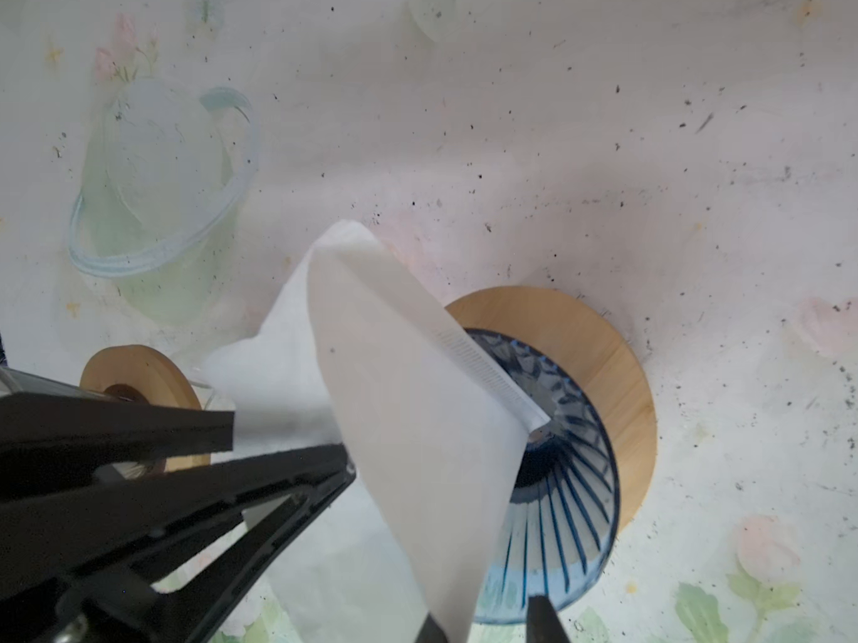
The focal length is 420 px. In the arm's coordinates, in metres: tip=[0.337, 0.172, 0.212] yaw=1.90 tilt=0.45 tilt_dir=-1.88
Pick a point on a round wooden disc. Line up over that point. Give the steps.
Round wooden disc: at (541, 317)
Going straight down, the gripper lands at: (555, 477)
Offset right in the picture ~ -0.012 m
Offset up in the picture ~ 0.056 m
Picture right, in the arm's axes = (cos(yaw), sin(yaw)) = (cos(1.90), sin(1.90)) = (-0.323, 0.946)
Picture up, in the arm's axes = (-sin(yaw), cos(yaw)) = (-0.946, -0.323)
Move = offset right * picture right + offset up * picture up = -0.012 * (-0.323, 0.946) + 0.056 * (-0.946, -0.323) = (-0.049, -0.029) m
New position = tip + move = (0.337, 0.172) + (-0.049, -0.029) = (0.288, 0.143) m
Length of the move = sqrt((-0.049)**2 + (-0.029)**2) = 0.057 m
Lined up to begin with (within 0.02 m)? 0.057 >= 0.02, so no
